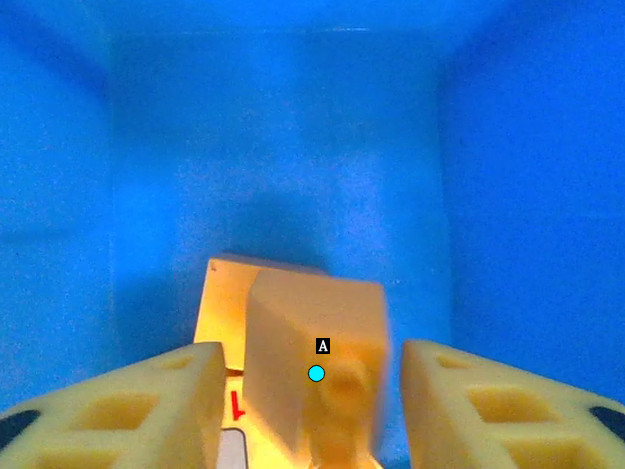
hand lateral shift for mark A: 0.001 m to the right
